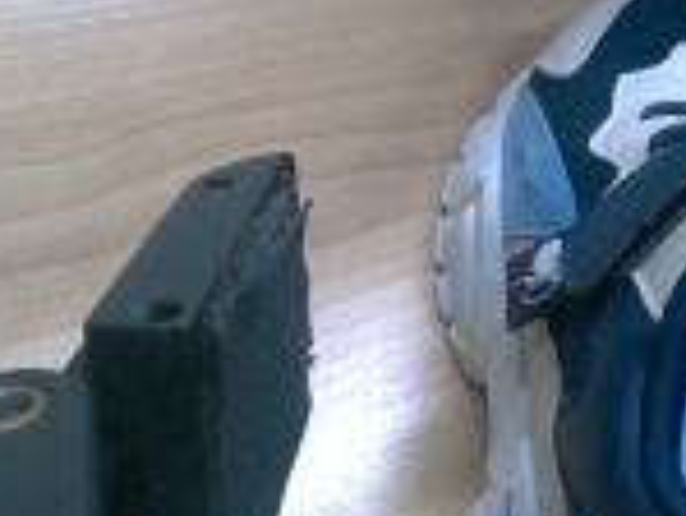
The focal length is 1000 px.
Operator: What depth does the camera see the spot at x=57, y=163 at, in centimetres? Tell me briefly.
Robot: In this image, the depth of the spot at x=57, y=163 is roughly 24.1cm.
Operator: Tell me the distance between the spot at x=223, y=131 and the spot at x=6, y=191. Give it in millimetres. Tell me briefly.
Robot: From the spot at x=223, y=131 to the spot at x=6, y=191 it is 53mm.
